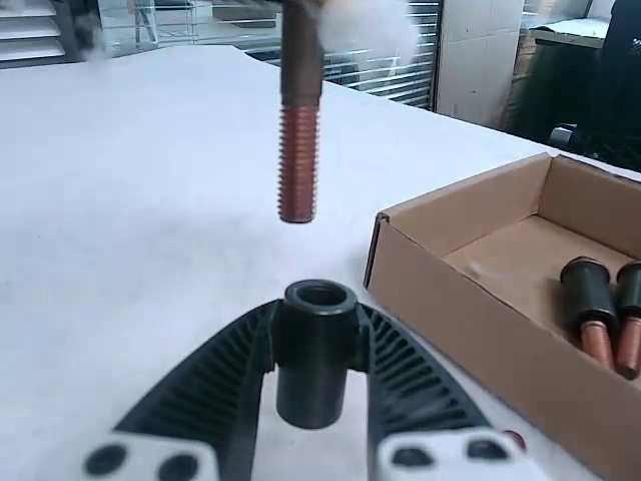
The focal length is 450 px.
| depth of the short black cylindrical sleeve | 0.114 m |
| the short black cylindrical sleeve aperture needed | 0.021 m |
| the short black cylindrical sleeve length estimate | 0.039 m |
